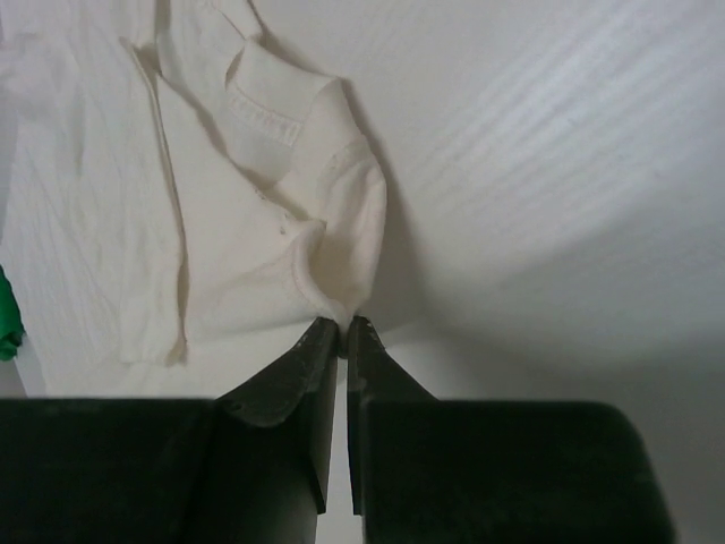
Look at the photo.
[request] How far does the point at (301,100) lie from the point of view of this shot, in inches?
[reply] around 7 inches
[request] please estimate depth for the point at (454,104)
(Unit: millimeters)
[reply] around 141 millimeters
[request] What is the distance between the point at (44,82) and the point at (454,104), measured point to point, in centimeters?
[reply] around 36 centimeters
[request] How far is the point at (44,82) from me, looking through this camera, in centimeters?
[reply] around 35 centimeters
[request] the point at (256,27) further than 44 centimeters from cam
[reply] no
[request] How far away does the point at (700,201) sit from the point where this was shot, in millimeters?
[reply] around 104 millimeters
